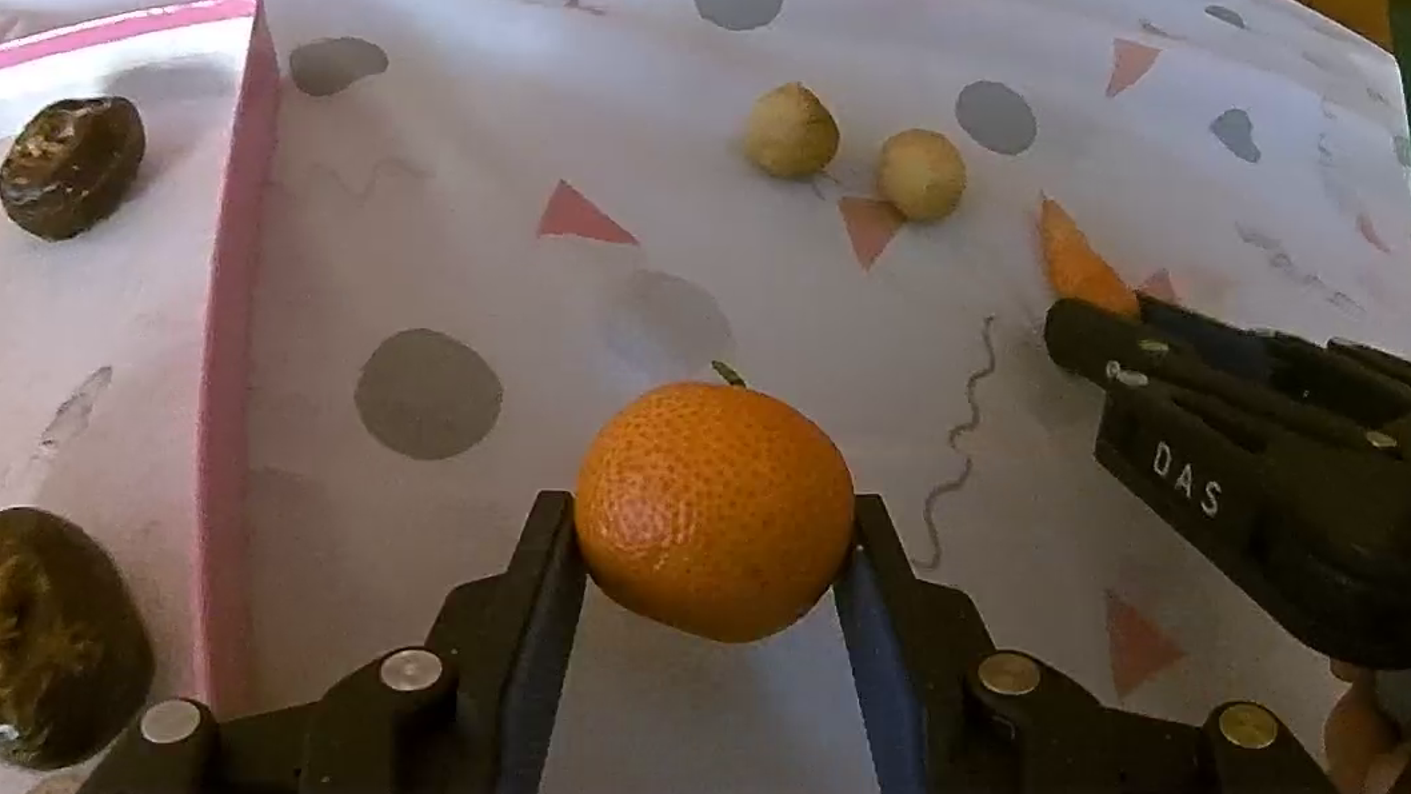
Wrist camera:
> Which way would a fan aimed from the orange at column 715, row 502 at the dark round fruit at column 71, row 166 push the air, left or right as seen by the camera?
Left
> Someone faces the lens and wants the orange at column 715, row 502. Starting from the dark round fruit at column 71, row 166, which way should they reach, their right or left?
Left
